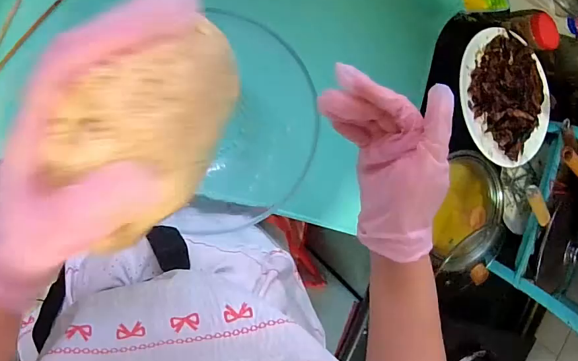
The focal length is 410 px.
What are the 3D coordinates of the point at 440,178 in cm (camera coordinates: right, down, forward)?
(11.2, -0.6, 28.7)

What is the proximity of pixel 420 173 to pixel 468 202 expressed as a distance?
0.470 metres

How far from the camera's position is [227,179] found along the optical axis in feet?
1.807

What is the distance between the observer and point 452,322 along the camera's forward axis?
29.08 inches

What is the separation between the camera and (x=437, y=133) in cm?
28.6

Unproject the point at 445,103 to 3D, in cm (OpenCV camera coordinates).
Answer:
(12.1, -6.3, 29.4)

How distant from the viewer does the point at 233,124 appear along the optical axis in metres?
0.566

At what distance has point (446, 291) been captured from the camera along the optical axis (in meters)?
0.682

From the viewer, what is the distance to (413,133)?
0.308m

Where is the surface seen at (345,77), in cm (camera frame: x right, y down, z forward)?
(4.5, -7.9, 30.3)

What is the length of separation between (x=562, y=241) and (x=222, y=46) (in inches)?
31.71

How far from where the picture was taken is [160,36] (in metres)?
0.143

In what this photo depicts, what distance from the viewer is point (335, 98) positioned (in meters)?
0.312

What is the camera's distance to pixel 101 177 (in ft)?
0.452
